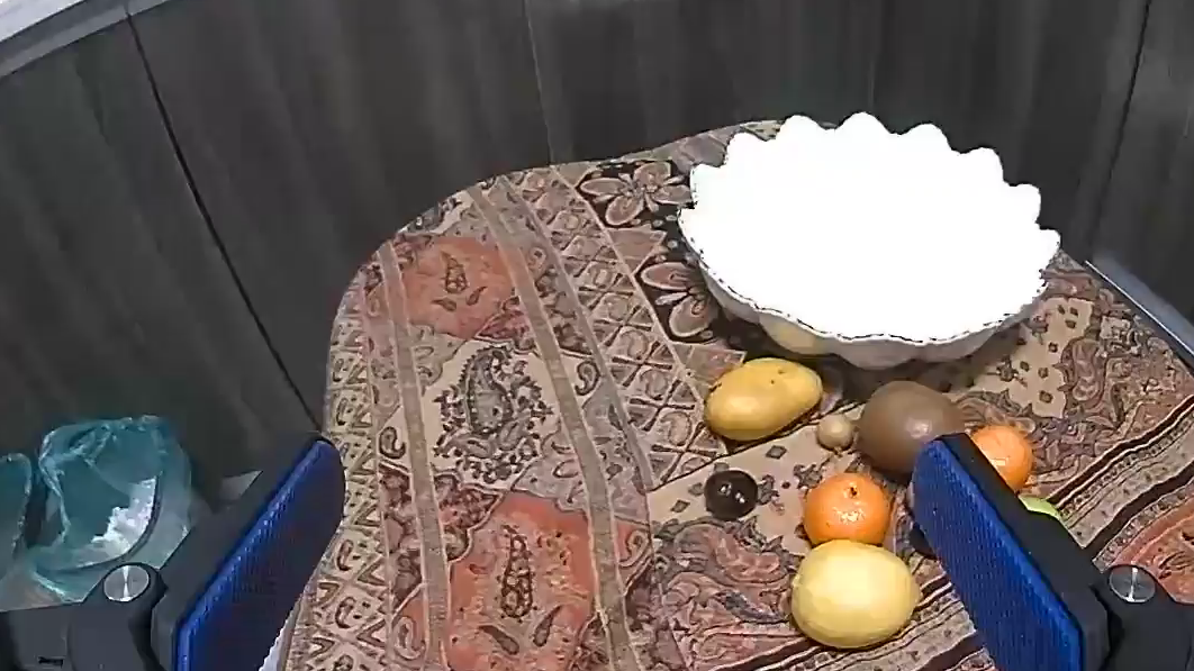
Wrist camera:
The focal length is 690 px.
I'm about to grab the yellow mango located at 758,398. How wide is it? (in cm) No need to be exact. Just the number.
5
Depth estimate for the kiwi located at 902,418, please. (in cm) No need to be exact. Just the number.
36
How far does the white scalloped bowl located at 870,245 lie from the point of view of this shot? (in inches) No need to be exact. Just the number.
22
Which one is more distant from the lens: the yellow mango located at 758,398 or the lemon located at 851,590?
yellow mango
